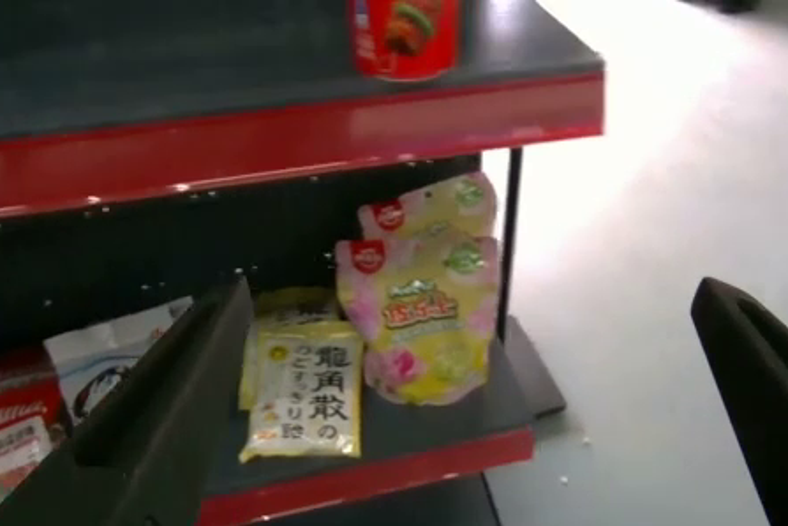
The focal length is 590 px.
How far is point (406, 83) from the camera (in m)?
0.35
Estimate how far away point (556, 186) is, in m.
1.90
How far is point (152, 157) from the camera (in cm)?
32.8
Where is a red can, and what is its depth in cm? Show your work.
Position in the image: (404, 29)
Opposite edges: (355, 40), (457, 40)
Size in pixels = 457 - 355 = 102 px
True size: about 6.1 cm
Distance from the camera = focal length * true size / size in pixels = 590 * 6.1 / 102 = 35.3 cm
